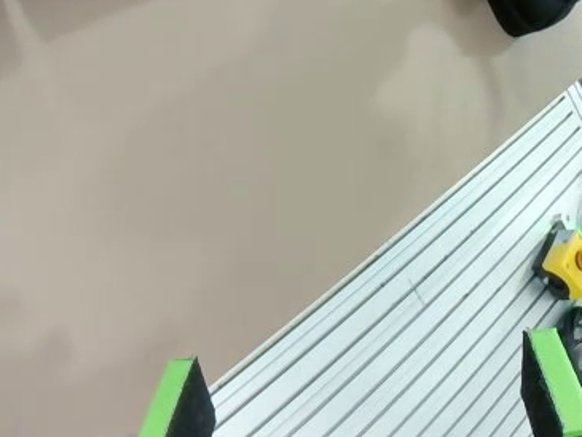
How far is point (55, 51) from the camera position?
1.312ft

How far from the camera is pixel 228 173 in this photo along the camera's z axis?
455 millimetres

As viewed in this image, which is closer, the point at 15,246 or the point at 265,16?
the point at 15,246

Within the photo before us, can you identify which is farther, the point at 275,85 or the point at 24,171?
the point at 275,85

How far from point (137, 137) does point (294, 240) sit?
0.149 m

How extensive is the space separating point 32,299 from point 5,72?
0.163 m

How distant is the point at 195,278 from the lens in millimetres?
431

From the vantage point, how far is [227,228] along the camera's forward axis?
448mm

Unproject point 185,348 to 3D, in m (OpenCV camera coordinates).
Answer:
(-0.079, 0.096, 0.420)

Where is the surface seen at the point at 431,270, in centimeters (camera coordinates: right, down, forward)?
(17.5, 6.6, 70.9)

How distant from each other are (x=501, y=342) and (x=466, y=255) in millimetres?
136

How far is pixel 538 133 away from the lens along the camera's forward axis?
845 mm

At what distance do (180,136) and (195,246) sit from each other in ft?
0.279

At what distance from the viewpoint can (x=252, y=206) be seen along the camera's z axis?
0.460m

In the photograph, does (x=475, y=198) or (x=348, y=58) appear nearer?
(x=348, y=58)

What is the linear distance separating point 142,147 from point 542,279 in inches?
24.97

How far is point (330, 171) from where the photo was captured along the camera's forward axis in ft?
1.634

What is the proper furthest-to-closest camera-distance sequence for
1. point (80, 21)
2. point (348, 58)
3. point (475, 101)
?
point (475, 101)
point (348, 58)
point (80, 21)

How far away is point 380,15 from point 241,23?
15.5 cm

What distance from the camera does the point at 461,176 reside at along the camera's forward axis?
571 millimetres

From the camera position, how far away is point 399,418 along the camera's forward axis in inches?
25.99

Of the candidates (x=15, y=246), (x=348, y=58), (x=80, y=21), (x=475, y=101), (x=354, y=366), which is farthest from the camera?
(x=354, y=366)

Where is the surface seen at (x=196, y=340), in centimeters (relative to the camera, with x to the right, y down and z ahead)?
(-7.1, 9.1, 42.5)
